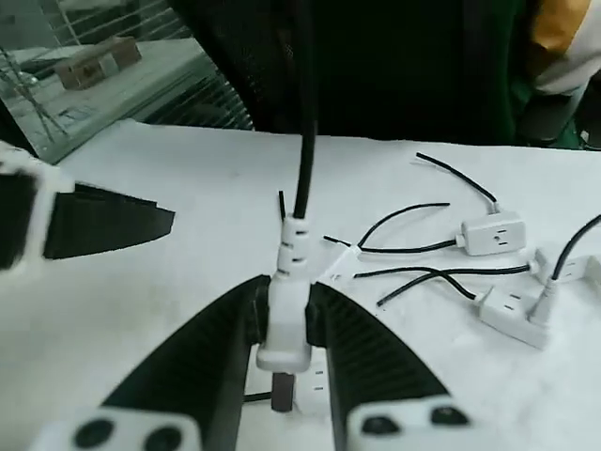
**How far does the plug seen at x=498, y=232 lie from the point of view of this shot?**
I'd estimate 35.6 centimetres.

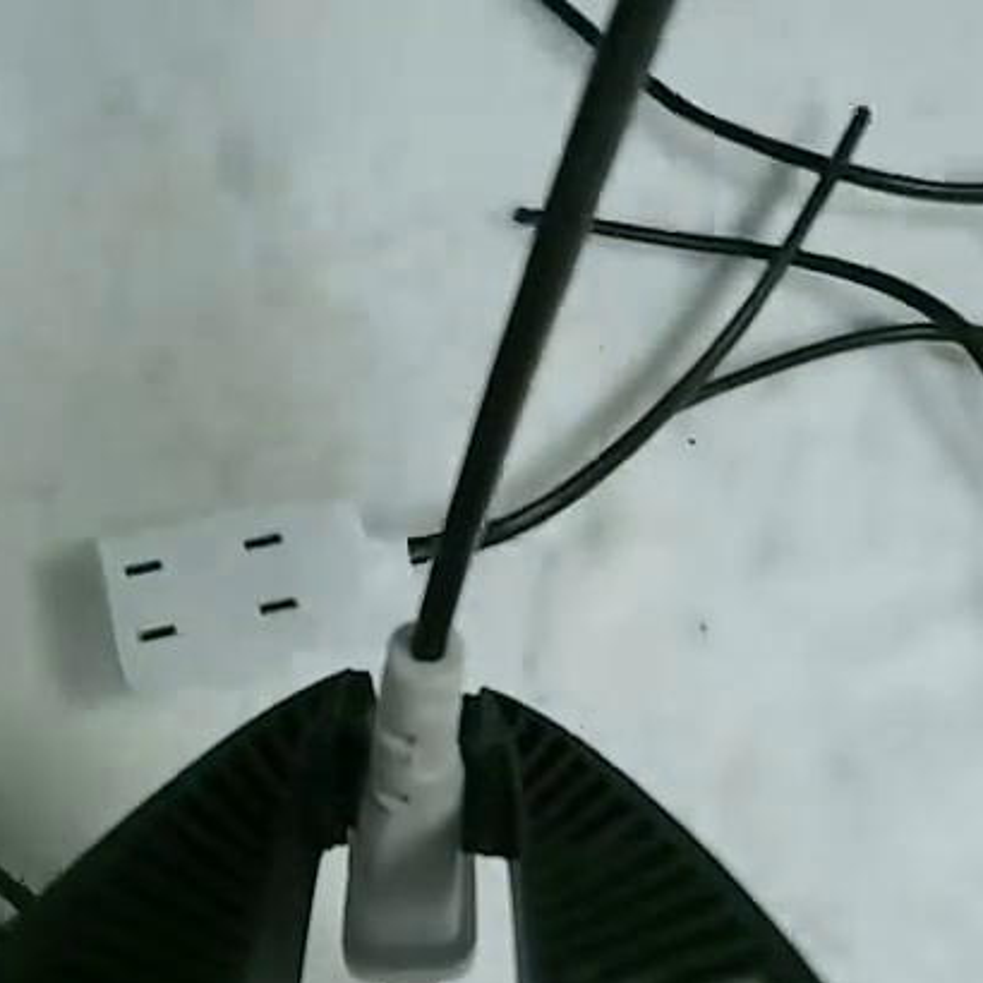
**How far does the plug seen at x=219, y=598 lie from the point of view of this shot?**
I'd estimate 21.4 centimetres.

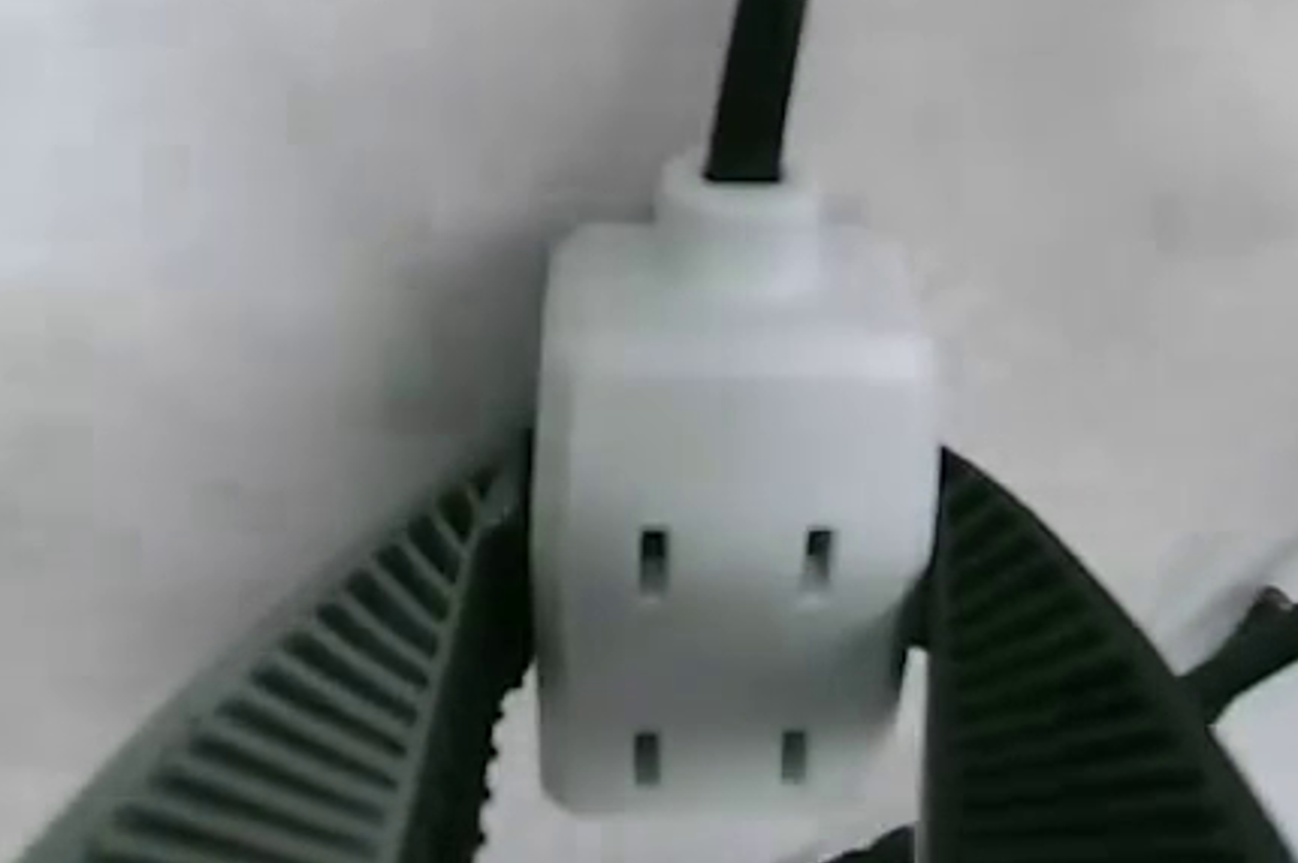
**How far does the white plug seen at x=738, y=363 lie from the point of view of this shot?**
I'd estimate 9.2 centimetres.

